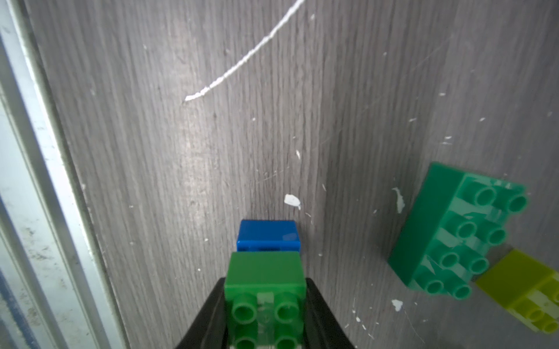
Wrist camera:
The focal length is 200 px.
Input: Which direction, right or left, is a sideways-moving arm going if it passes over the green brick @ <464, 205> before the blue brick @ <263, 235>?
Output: Left.
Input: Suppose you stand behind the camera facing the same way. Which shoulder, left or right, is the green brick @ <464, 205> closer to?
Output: Right.
